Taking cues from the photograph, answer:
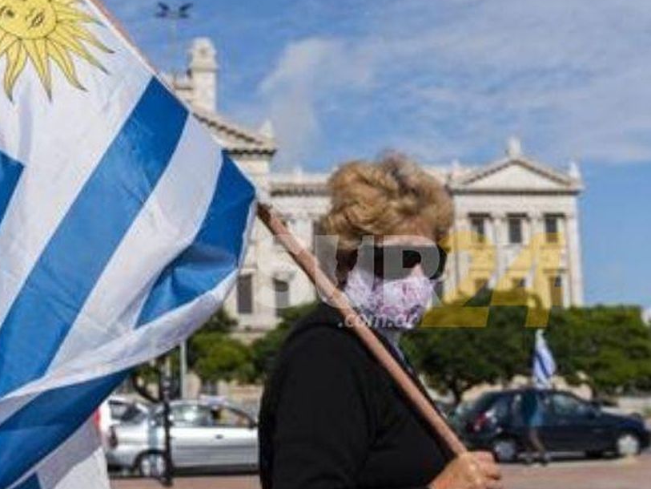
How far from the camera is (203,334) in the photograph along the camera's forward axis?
6690 centimetres

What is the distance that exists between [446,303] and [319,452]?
88 centimetres

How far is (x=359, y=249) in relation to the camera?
2647mm

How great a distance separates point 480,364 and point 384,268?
2452 inches

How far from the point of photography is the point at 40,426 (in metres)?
2.87

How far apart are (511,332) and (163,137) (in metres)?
62.0

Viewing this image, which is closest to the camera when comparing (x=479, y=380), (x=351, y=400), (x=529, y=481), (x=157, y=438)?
(x=351, y=400)

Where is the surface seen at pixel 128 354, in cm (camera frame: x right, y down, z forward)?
(-48, 27, 295)

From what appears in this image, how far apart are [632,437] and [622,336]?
55.4 meters

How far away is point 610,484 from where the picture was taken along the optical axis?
16076mm

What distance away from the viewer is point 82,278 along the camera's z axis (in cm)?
298

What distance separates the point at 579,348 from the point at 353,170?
72.3m

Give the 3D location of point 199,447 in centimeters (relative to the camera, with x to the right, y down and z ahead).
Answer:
(-232, 376, 2204)

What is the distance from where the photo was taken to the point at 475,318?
3234 millimetres

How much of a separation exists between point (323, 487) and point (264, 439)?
0.30 meters

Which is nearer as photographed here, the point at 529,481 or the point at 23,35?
the point at 23,35

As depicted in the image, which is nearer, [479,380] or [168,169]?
[168,169]

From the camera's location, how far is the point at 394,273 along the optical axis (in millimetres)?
2626

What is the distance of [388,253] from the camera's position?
103 inches

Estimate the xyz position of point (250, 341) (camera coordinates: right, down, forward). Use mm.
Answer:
(-4934, 6416, 78326)

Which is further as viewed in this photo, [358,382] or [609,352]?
[609,352]

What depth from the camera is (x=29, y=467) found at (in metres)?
2.88

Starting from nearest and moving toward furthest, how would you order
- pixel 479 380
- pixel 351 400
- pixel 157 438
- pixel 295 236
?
pixel 351 400 < pixel 295 236 < pixel 157 438 < pixel 479 380
